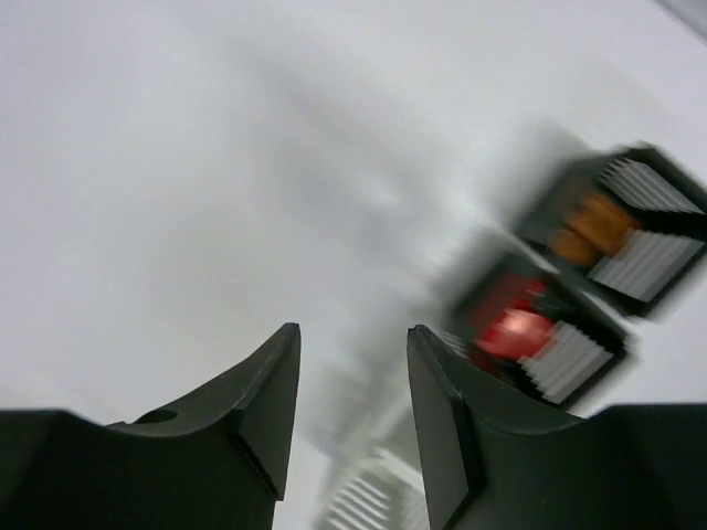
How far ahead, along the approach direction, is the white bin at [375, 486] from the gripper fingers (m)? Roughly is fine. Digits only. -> 0.03
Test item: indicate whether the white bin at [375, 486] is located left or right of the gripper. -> right
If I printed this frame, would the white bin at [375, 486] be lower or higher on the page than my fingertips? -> lower
